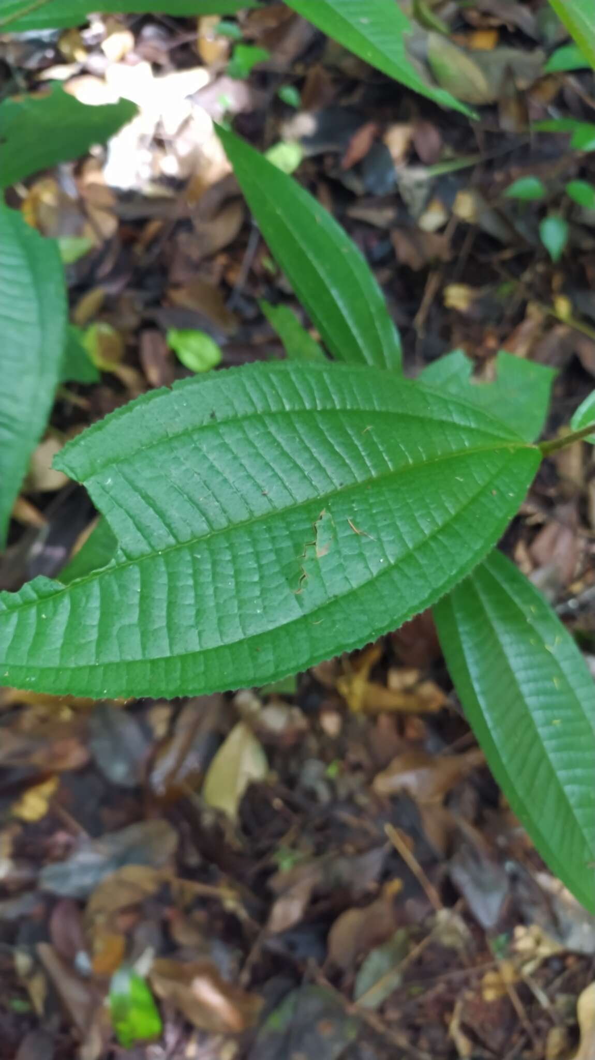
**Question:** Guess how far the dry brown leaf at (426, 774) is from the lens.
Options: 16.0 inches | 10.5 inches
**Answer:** 16.0 inches

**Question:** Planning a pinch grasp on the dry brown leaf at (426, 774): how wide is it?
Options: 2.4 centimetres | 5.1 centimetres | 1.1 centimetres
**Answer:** 2.4 centimetres

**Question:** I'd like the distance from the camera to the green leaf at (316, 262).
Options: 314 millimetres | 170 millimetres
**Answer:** 314 millimetres

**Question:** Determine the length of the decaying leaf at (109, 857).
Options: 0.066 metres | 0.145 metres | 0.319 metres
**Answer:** 0.066 metres

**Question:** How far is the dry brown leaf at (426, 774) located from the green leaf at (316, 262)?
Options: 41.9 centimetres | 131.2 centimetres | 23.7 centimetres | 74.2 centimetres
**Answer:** 23.7 centimetres

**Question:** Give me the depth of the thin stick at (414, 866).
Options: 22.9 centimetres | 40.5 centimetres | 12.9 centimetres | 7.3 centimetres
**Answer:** 40.5 centimetres

